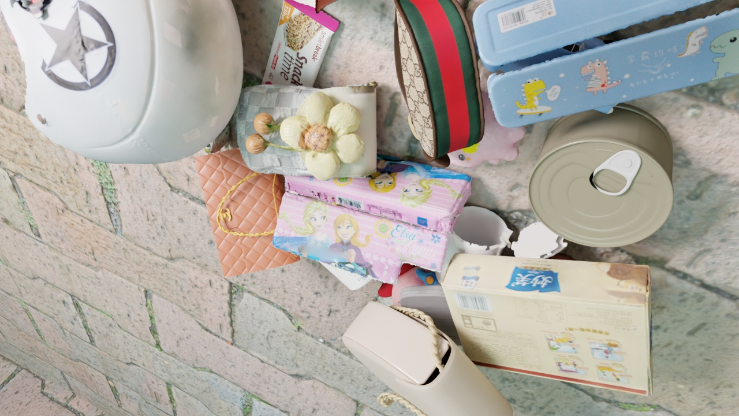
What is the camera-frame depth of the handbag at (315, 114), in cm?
60.8
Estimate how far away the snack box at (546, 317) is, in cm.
59.3
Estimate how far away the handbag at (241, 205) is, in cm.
74.3
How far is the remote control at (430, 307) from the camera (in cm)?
71.1
